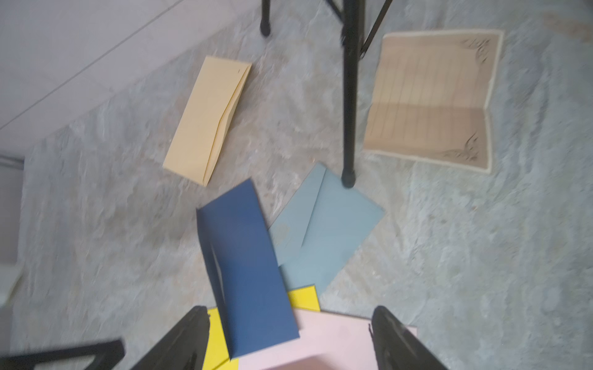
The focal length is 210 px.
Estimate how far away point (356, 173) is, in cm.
29.1
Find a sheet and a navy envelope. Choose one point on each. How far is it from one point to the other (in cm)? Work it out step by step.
Sheet: at (429, 118), depth ≈ 27.0 cm
Navy envelope: at (258, 320), depth ≈ 29.7 cm
Offset across the image ≈ 34.5 cm
Depth offset = 29.7 − 27.0 = 2.7 cm
Distance = √(offset across the image² + depth offset²) = √(34.5² + 2.7²) = 34.6 cm
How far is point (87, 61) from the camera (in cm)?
41.1
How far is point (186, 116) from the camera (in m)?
0.411
